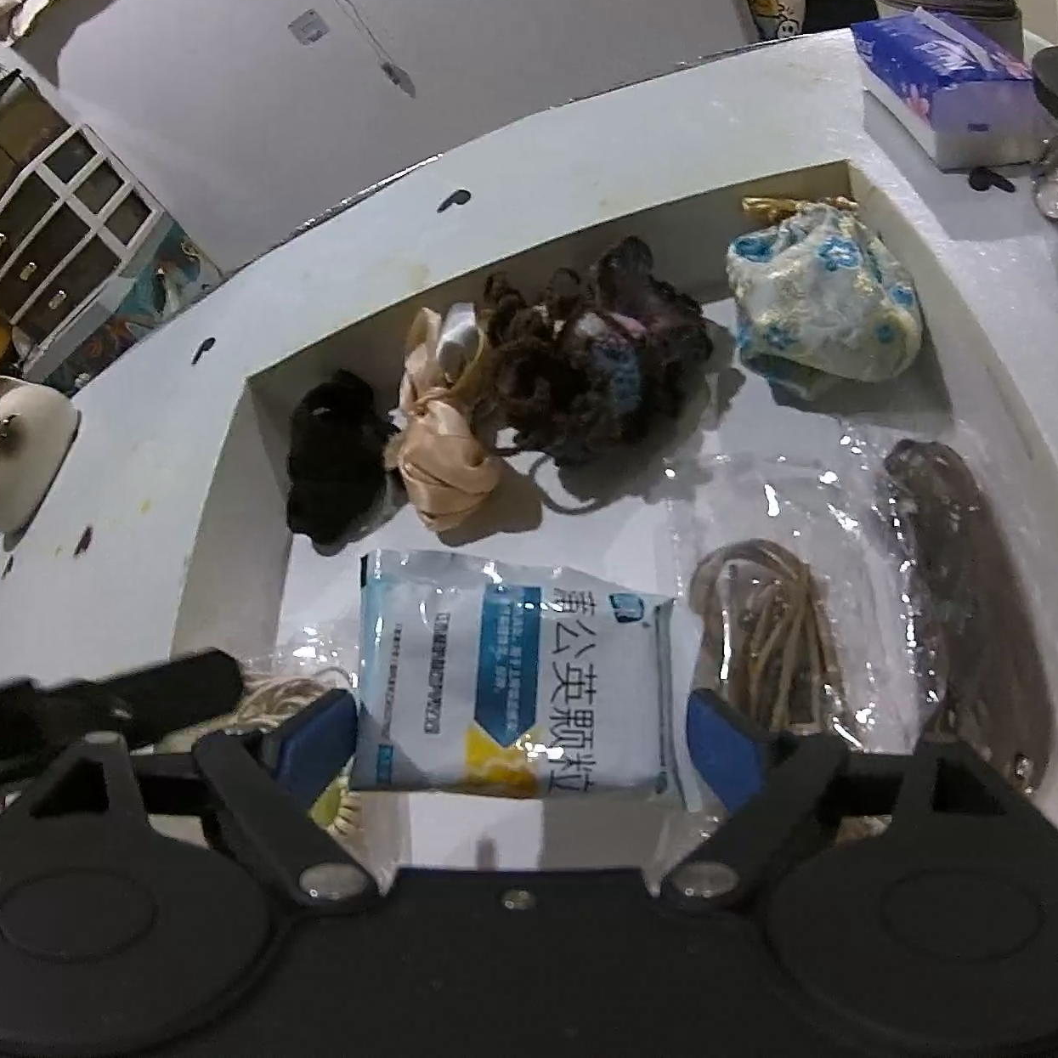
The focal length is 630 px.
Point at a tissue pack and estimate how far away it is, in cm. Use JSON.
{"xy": [944, 82], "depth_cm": 19.5}
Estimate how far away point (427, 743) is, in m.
0.125
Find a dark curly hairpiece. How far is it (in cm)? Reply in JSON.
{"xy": [589, 362], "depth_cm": 20.5}
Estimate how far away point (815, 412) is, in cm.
21.2
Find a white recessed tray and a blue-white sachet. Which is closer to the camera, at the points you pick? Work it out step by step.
White recessed tray: at (230, 472), depth ≈ 29.0 cm
Blue-white sachet: at (511, 675), depth ≈ 13.2 cm
Compare the depths: 13.2 < 29.0
Closer to the camera: blue-white sachet
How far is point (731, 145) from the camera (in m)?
0.313
